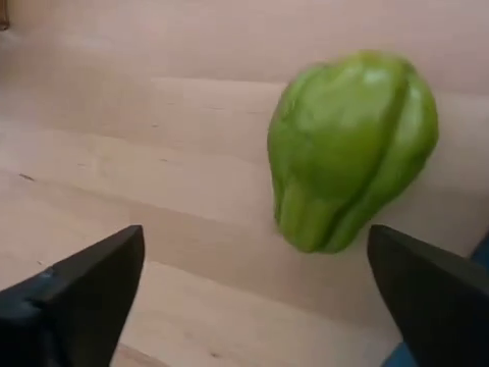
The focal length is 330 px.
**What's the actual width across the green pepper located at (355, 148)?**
9.2 centimetres

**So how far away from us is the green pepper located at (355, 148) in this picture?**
13.7 centimetres

